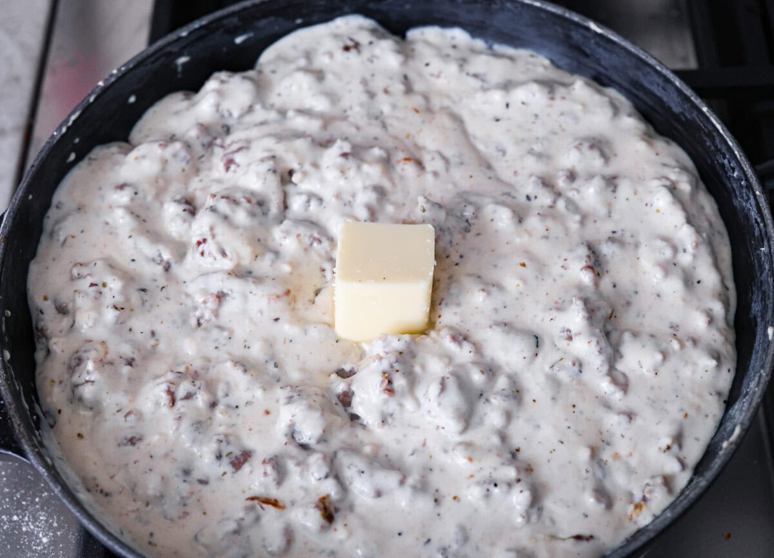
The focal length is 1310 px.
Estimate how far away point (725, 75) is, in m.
0.506
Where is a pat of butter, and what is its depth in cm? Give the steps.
Position in the image: (383, 279)
Edge pixels: (363, 340), (400, 225)
Apparent size = √((400 − 363)² + (340 − 225)²) = 121 px
Real size ≈ 3.9 cm
Distance from the camera = focal length × real size / apparent size = 1310 × 3.9 / 121 = 42.2 cm
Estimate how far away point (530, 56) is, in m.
0.510
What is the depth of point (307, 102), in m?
0.490
